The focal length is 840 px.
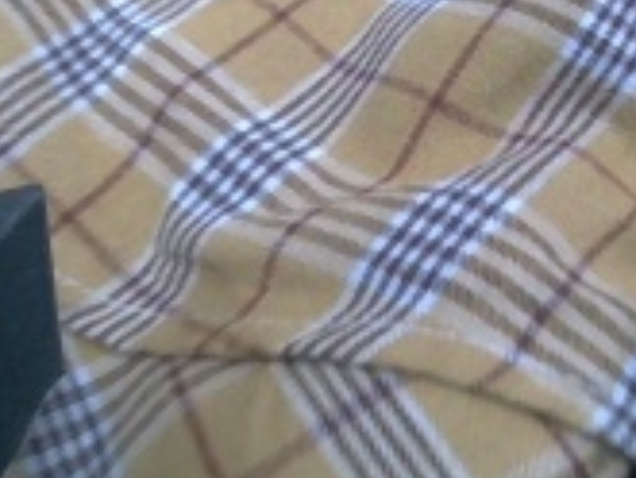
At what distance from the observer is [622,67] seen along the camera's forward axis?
0.12 m

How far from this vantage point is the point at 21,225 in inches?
3.30

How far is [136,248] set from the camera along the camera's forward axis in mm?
120

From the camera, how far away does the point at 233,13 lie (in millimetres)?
150

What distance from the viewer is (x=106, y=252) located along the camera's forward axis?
12.1cm

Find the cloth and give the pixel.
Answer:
(375,9)
